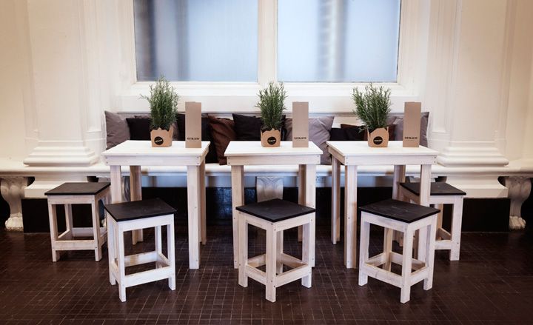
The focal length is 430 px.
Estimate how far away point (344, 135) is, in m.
4.07
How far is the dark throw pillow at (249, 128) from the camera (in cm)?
413.7
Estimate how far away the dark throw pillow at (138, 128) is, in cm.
403.5
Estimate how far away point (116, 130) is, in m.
4.03
